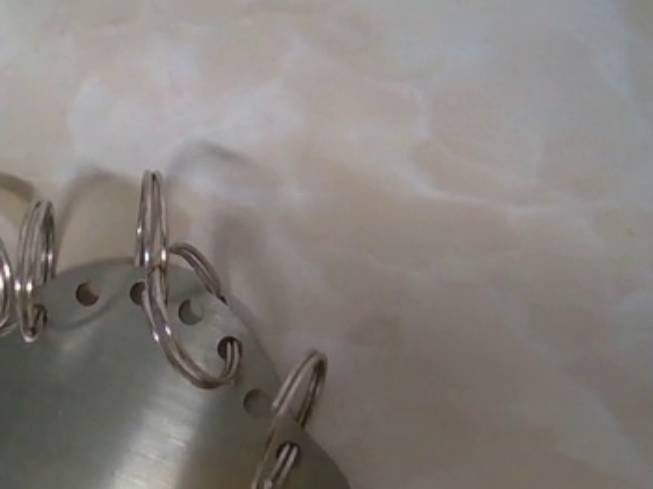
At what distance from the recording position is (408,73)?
12.6 cm

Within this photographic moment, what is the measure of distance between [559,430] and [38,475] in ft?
0.282

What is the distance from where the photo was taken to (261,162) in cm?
12.6

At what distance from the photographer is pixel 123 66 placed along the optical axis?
0.432 feet

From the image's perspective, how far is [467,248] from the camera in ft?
0.392

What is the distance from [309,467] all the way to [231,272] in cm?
3.5

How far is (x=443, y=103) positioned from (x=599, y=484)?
0.065 m

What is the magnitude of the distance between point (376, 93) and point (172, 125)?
0.118 feet

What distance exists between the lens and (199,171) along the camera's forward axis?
0.127m

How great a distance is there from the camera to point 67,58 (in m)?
0.133

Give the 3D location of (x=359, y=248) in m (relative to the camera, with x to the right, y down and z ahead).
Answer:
(0.005, 0.001, 0.121)

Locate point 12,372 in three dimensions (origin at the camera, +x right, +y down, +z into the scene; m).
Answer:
(-0.055, 0.022, 0.123)

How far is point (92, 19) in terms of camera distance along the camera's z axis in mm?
134

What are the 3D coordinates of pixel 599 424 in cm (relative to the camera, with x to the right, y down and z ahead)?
(4.2, 2.8, 11.3)

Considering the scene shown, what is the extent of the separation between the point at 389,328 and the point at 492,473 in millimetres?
28

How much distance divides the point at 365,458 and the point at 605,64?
0.245 feet

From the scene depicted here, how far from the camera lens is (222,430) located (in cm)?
11.8

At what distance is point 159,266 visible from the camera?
0.124 metres
